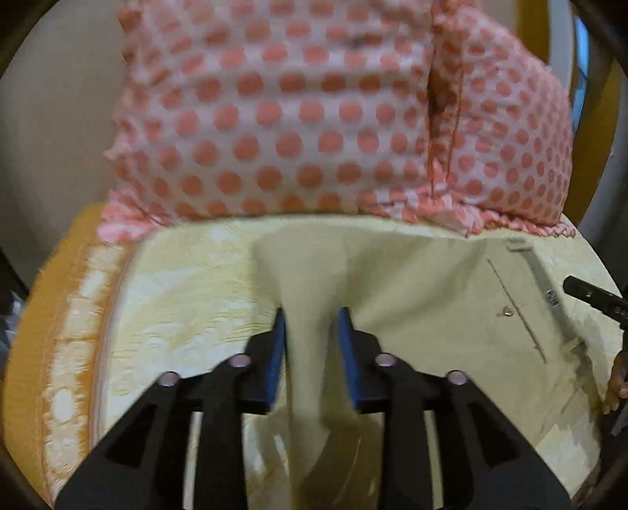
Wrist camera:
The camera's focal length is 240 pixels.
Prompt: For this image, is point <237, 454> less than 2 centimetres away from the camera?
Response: No.

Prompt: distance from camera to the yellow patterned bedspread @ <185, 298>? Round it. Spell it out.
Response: Nineteen centimetres.

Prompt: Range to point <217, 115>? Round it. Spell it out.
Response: Twenty-one centimetres.

